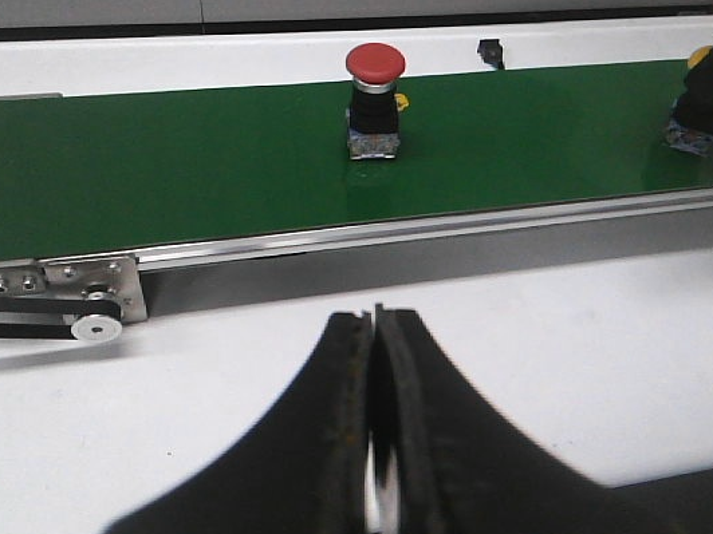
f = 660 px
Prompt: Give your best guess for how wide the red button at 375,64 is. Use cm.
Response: Close to 3.7 cm.

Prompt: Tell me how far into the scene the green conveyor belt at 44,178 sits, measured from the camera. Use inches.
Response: 16.5 in from the camera.

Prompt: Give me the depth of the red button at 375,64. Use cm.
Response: 40.5 cm.

